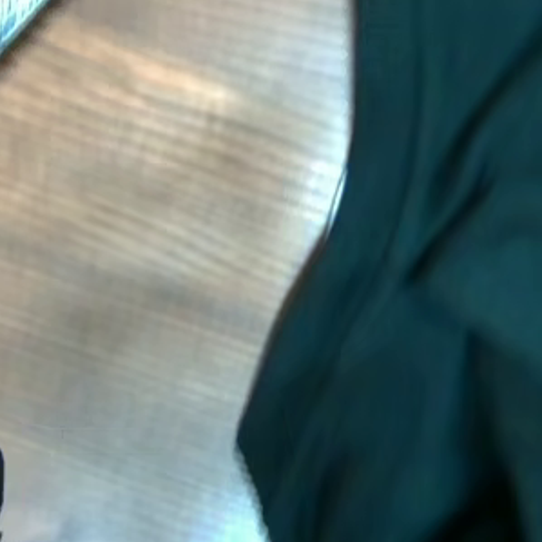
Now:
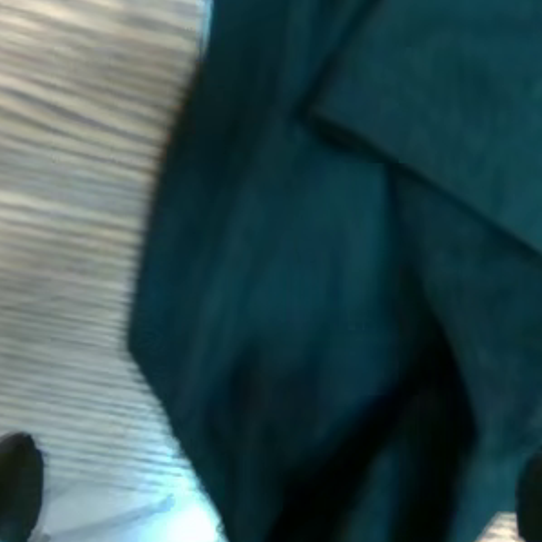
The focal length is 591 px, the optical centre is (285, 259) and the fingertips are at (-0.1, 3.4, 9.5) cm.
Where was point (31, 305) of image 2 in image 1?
[165, 408]
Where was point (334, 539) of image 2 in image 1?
out of view
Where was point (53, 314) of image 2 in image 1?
[181, 417]
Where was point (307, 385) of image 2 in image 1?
[383, 496]
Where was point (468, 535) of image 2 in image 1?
out of view
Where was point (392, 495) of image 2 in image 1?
out of view
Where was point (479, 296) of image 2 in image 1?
[538, 449]
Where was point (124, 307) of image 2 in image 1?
[239, 417]
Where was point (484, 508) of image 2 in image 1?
out of view
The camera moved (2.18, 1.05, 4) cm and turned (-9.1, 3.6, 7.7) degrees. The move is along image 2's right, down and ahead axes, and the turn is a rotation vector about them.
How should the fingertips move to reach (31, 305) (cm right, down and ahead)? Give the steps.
Same point in image 1: (165, 408)
Lens distortion: small
Corrected for the turn = (165, 408) rotated by (9.1, -3.6, -7.7) degrees = (145, 330)
Parallax in x = 145 - 31 = 114 px
Pixels from centre = 145 - 285 = -140 px
Depth = (focal length × move right - pixels from centre × move ahead) / parallax = (591 × 2.18 - (-140) × 4) / 114 = (1288.38 - (-560)) / 114 = 1848.38 / 114 = 16.2 cm
Right of the camera = (x - centre x) × depth / focal length = (31 - 285) × 16.2 / 591 = -7.0 cm
Down from the camera = (y - centre y) × depth / focal length = (305 - 259) × 16.2 / 591 = 1.3 cm
Offset = (right, down, depth) - fingertips = (-7.0, 1.3, 16.2) - (-0.1, 3.4, 9.5) = (-6.9, -2.1, 6.7) cm
Is that point where the fingertips would close? no
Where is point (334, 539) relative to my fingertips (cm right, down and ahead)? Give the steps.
Same point in image 1: out of view, so can't triangulate
Depth by eye ≈ 17.2 cm
Right of the camera = (x - centre x) × depth / focal length = (334 - 285) × 17.2 / 591 = 1.4 cm
Down from the camera = (y - centre y) × depth / focal length = (539 - 259) × 17.2 / 591 = 8.1 cm
Offset = (right, down, depth) - fingertips = (1.4, 8.1, 17.2) - (-0.1, 3.4, 9.5) = (1.5, 4.7, 7.7) cm
Is that point where the fingertips would close? no
